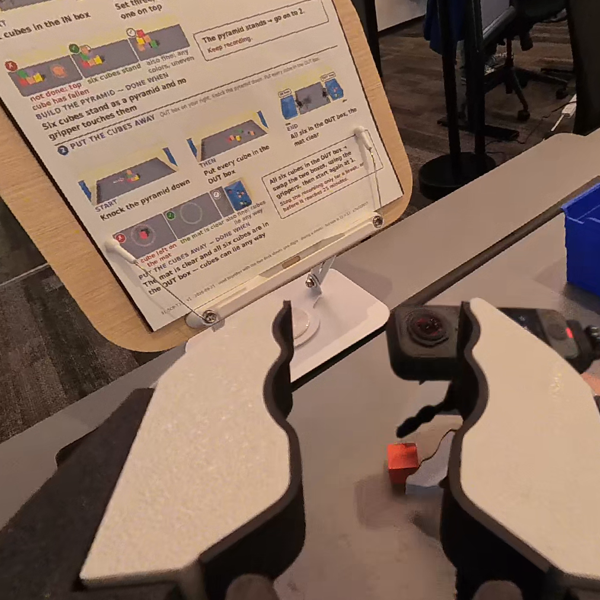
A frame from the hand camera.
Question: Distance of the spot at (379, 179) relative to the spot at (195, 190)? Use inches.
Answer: 7.2in

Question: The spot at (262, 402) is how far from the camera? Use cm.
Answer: Looks like 9.1cm.

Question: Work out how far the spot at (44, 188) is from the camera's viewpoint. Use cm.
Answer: 39.0cm or so.

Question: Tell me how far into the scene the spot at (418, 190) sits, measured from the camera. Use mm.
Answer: Approximately 2339mm.

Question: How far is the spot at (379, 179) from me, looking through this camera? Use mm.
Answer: Roughly 494mm from the viewpoint.

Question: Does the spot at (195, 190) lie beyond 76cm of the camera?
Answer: no

